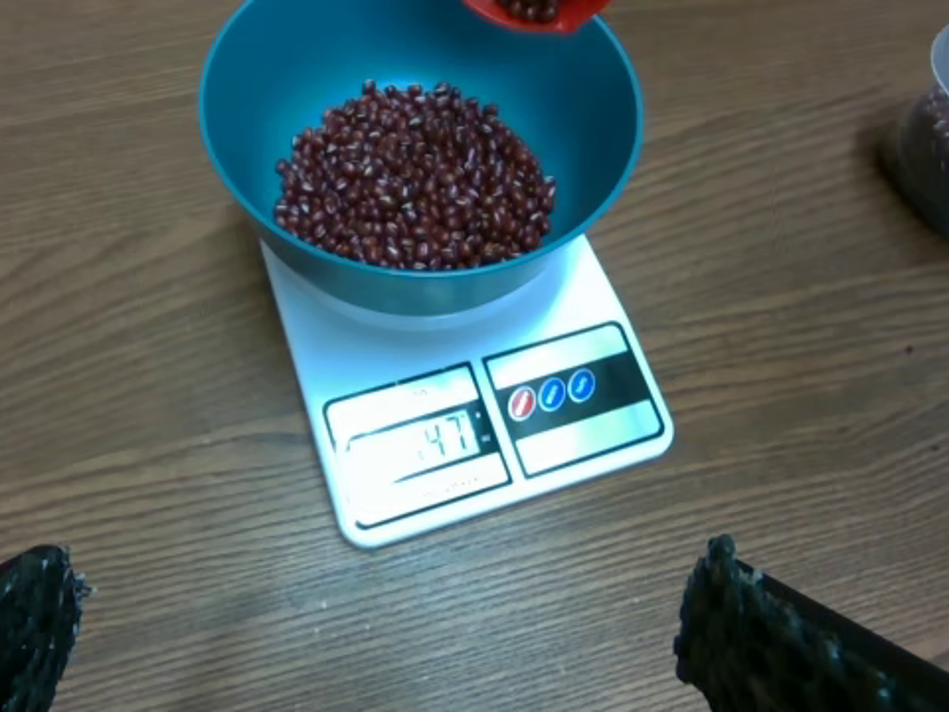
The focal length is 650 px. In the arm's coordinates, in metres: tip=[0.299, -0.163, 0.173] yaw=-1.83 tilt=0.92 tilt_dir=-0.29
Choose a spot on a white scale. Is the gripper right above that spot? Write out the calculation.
White scale: pixel (489, 404)
Where the gripper would land: (368, 641)
Error right in the image ≈ 0.050 m
Error up in the image ≈ 0.094 m
Image right, in the arm's axes = (cos(yaw), sin(yaw)) = (cos(-1.83), sin(-1.83)) = (-0.256, -0.967)
Image up, in the arm's axes = (-sin(yaw), cos(yaw)) = (0.967, -0.256)
Move = error right × image right + error up × image up = 0.050 × (-0.256, -0.967) + 0.094 × (0.967, -0.256) = (0.078, -0.072) m
Target = tip + move = (0.299, -0.163) + (0.078, -0.072) = (0.377, -0.235) m
Distance to move = √(0.078² + (-0.072)²) = 0.106 m
Lined up (within 0.02 m)? 0.106 ≥ 0.02, so no
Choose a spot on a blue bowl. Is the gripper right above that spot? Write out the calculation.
Blue bowl: pixel (299, 50)
Where the gripper would land: (368, 641)
Error right in the image ≈ -0.037 m
Error up in the image ≈ 0.238 m
Image right, in the arm's axes = (cos(yaw), sin(yaw)) = (cos(-1.83), sin(-1.83)) = (-0.256, -0.967)
Image up, in the arm's axes = (-sin(yaw), cos(yaw)) = (0.967, -0.256)
Move = error right × image right + error up × image up = -0.037 × (-0.256, -0.967) + 0.238 × (0.967, -0.256) = (0.240, -0.025) m
Target = tip + move = (0.299, -0.163) + (0.240, -0.025) = (0.539, -0.188) m
Distance to move = √(0.240² + (-0.025)²) = 0.241 m
Lined up (within 0.02 m)? 0.241 ≥ 0.02, so no
